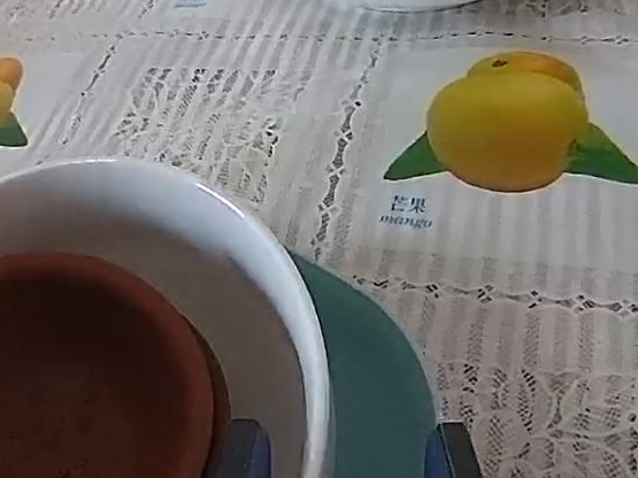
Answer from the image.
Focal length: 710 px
Q: Looking at this image, is the mango narrow enough for a gripper whose fingers open to 0.1m?
A: Yes
Q: Right or left: which way would the mango need to move to be horizontally centred in the frame?
A: left
